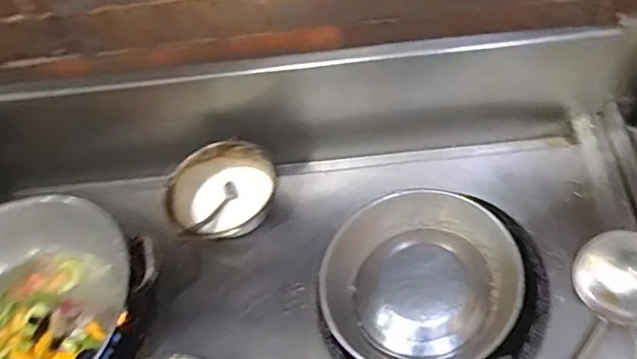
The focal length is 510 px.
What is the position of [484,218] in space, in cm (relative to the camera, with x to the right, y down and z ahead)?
(25.0, 5.8, 73.7)

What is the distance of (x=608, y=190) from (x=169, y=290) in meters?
0.717

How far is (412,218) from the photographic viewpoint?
2.575 ft

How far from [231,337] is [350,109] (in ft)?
1.530

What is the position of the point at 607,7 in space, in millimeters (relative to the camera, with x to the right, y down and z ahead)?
(452, -273, 745)

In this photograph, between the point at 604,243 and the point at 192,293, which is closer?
the point at 604,243

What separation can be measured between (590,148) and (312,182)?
0.497 m

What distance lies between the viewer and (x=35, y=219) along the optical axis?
0.894 m

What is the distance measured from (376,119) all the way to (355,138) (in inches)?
2.82

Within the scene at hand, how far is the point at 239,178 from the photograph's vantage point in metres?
0.925

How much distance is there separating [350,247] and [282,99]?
359 mm

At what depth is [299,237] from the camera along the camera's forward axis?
0.877 m

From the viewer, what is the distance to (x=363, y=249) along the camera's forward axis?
77.1cm

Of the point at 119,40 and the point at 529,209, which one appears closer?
the point at 529,209

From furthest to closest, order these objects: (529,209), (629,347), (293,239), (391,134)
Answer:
1. (391,134)
2. (293,239)
3. (529,209)
4. (629,347)

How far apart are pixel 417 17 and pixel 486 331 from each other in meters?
0.497

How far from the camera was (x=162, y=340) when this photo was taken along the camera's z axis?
82.0 cm

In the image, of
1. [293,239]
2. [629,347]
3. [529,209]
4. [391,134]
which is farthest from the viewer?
[391,134]

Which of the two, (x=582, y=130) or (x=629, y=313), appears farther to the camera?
(x=582, y=130)

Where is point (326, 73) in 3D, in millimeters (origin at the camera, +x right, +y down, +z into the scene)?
(21, -186, 942)

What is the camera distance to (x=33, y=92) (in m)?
0.931

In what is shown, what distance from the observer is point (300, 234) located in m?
0.879

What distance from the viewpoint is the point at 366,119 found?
40.33 inches
